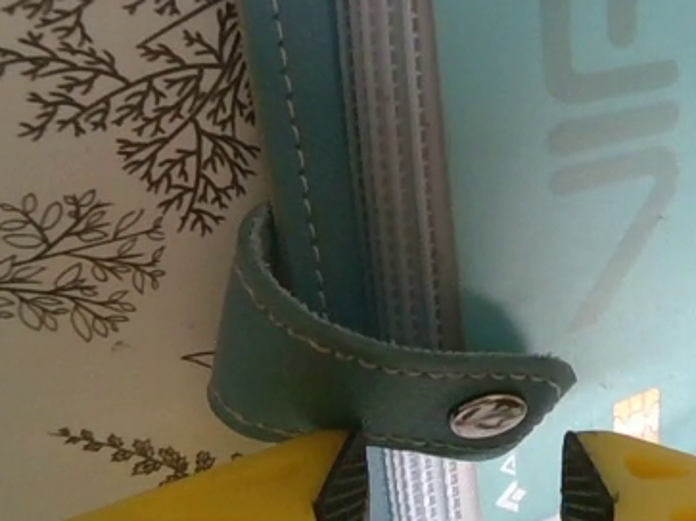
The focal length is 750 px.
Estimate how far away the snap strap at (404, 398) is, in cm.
9.3
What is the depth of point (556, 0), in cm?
8.7
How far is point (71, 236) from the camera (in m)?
0.083
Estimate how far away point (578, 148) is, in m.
0.094
